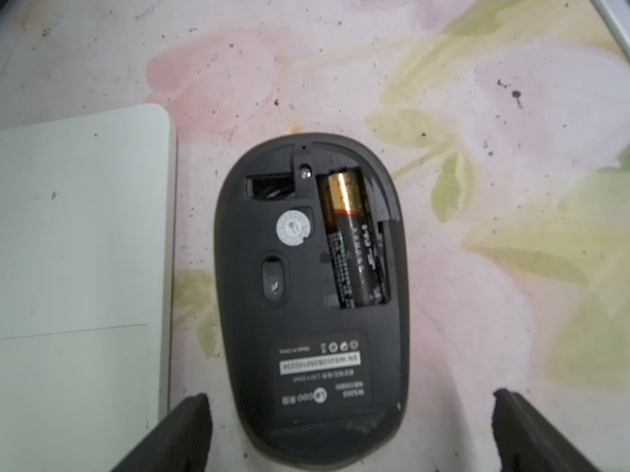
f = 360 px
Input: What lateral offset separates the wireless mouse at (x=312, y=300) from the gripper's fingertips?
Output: Left: 0.012 meters
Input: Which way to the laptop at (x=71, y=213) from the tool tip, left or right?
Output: Left
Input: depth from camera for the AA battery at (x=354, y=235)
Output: 0.110 meters
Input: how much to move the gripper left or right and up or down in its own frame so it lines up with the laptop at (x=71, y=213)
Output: Left: 0.113 meters, up: 0.023 meters
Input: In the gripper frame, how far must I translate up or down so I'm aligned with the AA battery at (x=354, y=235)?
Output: Up: 0.033 meters
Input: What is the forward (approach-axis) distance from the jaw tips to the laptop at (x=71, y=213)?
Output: 0.066 meters
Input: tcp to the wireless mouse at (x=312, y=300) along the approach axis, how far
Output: 0.020 meters
